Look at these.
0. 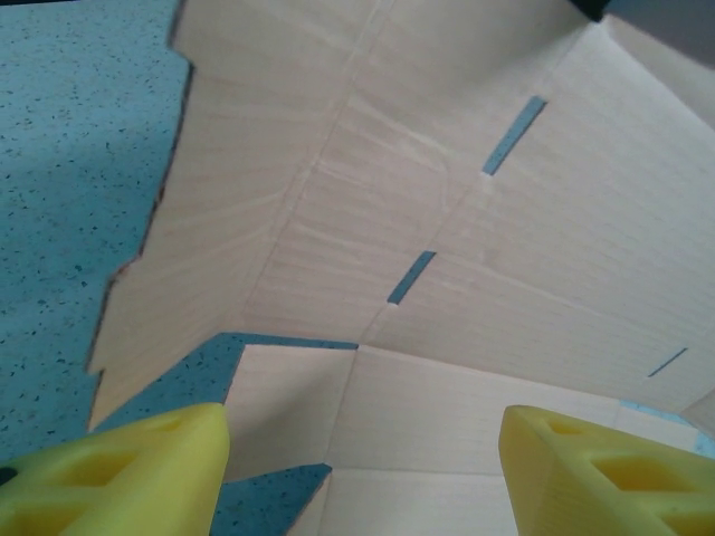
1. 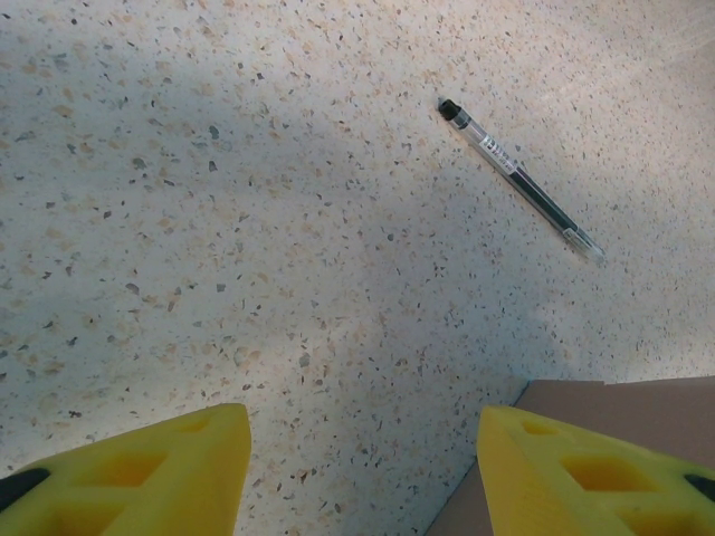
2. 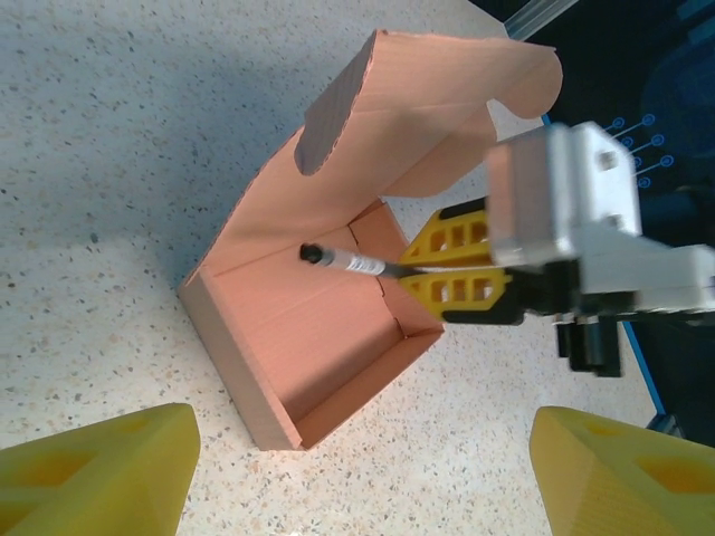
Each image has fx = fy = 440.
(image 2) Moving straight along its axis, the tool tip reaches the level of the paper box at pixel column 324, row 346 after 16 centimeters.
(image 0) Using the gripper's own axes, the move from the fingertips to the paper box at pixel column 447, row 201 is 2 centimeters right, 4 centimeters up and 3 centimeters forward.
